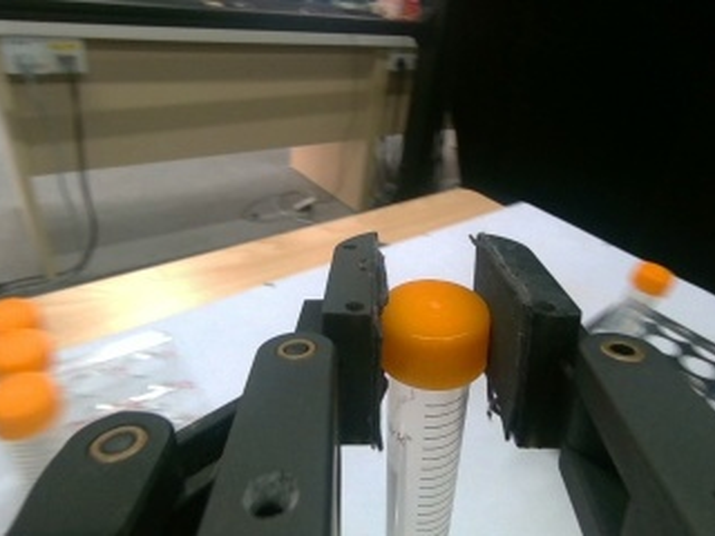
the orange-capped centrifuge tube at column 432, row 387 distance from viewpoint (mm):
88
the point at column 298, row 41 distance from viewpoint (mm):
1489
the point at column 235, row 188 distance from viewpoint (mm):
2163
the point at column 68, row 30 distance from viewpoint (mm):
1200
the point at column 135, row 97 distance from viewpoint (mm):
1359
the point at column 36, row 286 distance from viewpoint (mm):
1462
